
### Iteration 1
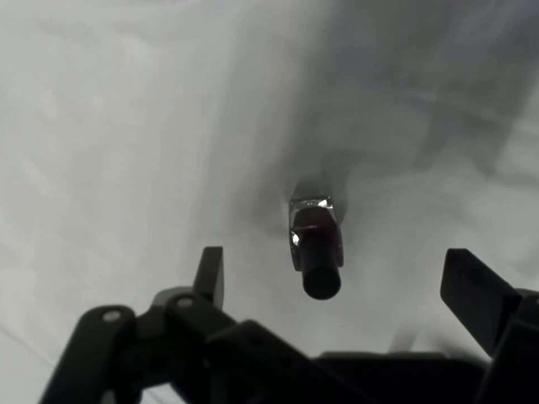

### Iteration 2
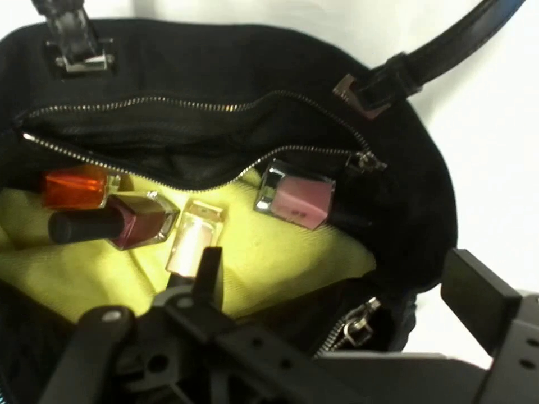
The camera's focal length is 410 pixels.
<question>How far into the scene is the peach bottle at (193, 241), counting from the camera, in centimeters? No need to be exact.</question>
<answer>Looks like 25 centimetres.</answer>
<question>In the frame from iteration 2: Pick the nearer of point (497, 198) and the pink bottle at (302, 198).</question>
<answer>It looks like the pink bottle at (302, 198) is nearer.</answer>
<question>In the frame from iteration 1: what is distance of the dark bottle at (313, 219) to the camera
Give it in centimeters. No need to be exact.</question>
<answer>The dark bottle at (313, 219) sits about 22 centimetres away.</answer>
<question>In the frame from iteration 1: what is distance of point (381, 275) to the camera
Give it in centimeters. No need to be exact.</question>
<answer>It's 27 centimetres away.</answer>
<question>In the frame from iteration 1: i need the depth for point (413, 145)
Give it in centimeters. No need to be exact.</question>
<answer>The depth is 24 centimetres.</answer>
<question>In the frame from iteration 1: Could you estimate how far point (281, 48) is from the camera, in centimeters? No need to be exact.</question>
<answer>The camera is 23 centimetres from point (281, 48).</answer>
